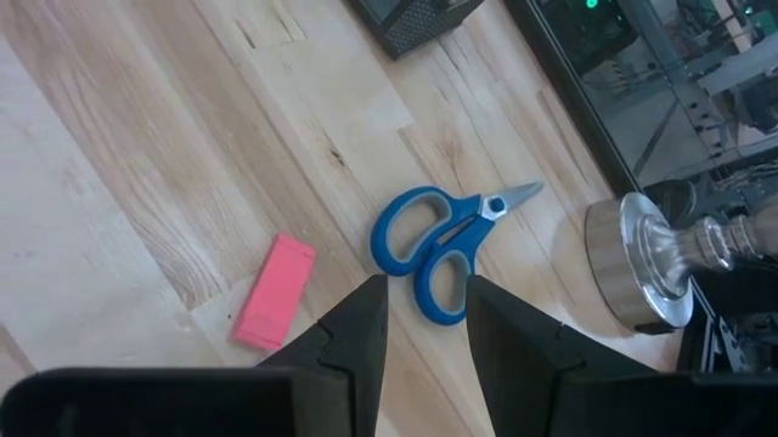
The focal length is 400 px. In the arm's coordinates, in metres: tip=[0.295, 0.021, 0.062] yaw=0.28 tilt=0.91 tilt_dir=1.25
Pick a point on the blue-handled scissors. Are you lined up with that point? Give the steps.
Blue-handled scissors: at (439, 237)
Going straight down, the gripper lands at: (301, 315)
Error right in the picture ≈ 0.078 m
Error up in the picture ≈ 0.049 m
Picture right, in the arm's axes = (cos(yaw), sin(yaw)) = (cos(0.28), sin(0.28)) = (0.961, 0.276)
Picture up, in the arm's axes = (-sin(yaw), cos(yaw)) = (-0.276, 0.961)
Move = error right × picture right + error up × picture up = 0.078 × (0.961, 0.276) + 0.049 × (-0.276, 0.961) = (0.061, 0.069) m
Target = tip + move = (0.295, 0.021) + (0.061, 0.069) = (0.356, 0.090) m
Distance to move = √(0.061² + 0.069²) = 0.092 m
Lined up (within 0.02 m)? 0.092 ≥ 0.02, so no
